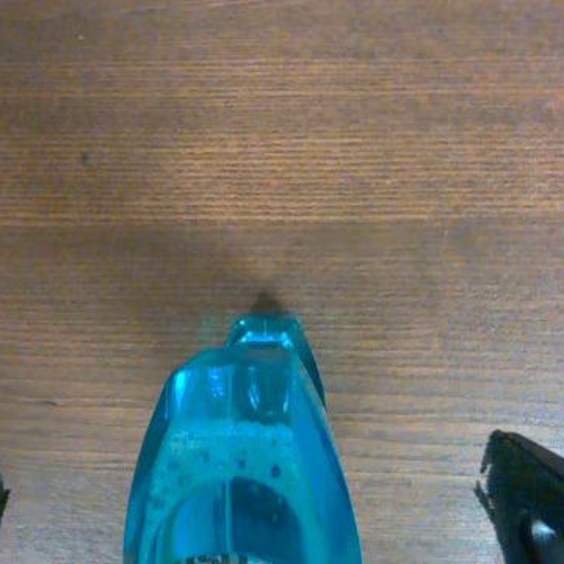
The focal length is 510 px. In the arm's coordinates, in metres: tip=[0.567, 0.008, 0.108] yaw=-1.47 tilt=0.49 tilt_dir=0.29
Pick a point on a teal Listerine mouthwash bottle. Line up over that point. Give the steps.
Teal Listerine mouthwash bottle: pixel (238, 495)
Going straight down, the gripper lands at: (243, 463)
Gap right in the picture ≈ 0.002 m
Gap up in the picture ≈ 0.004 m
Picture right, in the arm's axes = (cos(yaw), sin(yaw)) = (cos(-1.47), sin(-1.47)) = (0.101, -0.995)
Picture up, in the arm's axes = (-sin(yaw), cos(yaw)) = (0.995, 0.101)
Move = gap right × picture right + gap up × picture up = 0.002 × (0.101, -0.995) + 0.004 × (0.995, 0.101) = (0.004, -0.002) m
Goal = tip + move = (0.567, 0.008) + (0.004, -0.002) = (0.571, 0.006) m
Length of the move = √(0.004² + (-0.002)²) = 0.004 m
Lined up already (within 0.02 m)? 0.004 < 0.02, so yes
